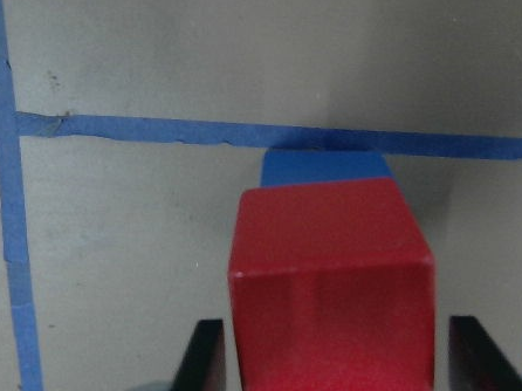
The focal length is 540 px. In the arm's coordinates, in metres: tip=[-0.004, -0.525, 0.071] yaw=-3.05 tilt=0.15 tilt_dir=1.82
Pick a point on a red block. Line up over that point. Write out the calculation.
Red block: at (330, 275)
Where the gripper would land: (335, 343)
Gap right in the picture ≈ -0.003 m
Gap up in the picture ≈ 0.035 m
Picture right, in the arm's axes = (cos(yaw), sin(yaw)) = (cos(-3.05), sin(-3.05)) = (-0.996, -0.091)
Picture up, in the arm's axes = (-sin(yaw), cos(yaw)) = (0.091, -0.996)
Move = gap right · picture right + gap up · picture up = -0.003 · (-0.996, -0.091) + 0.035 · (0.091, -0.996) = (0.006, -0.035) m
New position = tip + move = (-0.004, -0.525) + (0.006, -0.035) = (0.002, -0.560) m
Length of the move = √(0.006² + (-0.035)²) = 0.036 m
Lined up already (within 0.02 m)? 0.036 ≥ 0.02, so no
